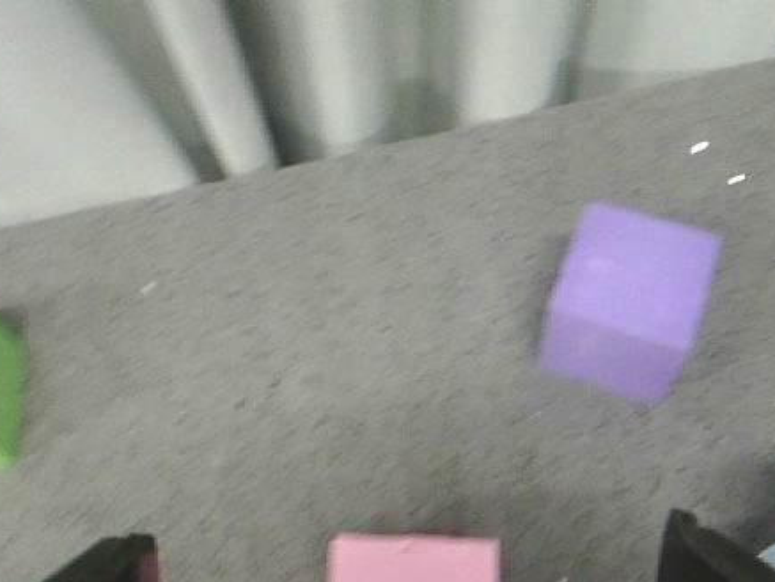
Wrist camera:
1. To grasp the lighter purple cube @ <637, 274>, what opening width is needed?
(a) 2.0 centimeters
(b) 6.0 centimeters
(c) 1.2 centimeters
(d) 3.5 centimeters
(b)
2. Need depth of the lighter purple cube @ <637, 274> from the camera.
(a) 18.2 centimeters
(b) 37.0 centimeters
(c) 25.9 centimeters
(b)
